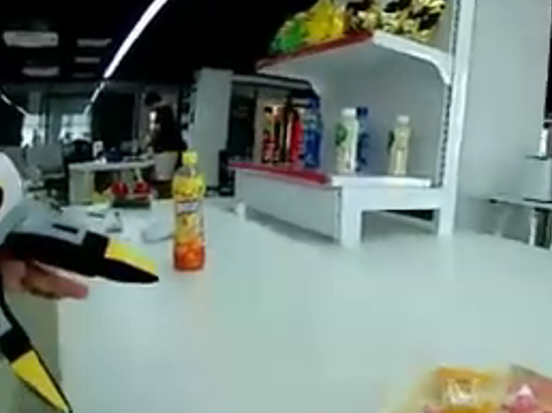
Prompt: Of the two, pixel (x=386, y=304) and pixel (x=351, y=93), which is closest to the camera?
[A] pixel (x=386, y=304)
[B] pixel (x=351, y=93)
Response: [A]

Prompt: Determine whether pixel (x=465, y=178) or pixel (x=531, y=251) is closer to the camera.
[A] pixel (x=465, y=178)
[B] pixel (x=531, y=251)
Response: [B]

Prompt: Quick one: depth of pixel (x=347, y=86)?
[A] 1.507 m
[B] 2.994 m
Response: [A]

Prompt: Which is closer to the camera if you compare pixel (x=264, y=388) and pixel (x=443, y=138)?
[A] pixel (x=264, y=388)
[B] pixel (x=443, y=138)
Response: [A]

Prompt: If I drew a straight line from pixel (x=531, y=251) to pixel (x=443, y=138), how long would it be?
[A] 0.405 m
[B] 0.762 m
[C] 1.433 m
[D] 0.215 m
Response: [A]

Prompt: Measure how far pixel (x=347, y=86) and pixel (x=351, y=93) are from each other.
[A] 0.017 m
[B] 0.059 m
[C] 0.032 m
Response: [C]

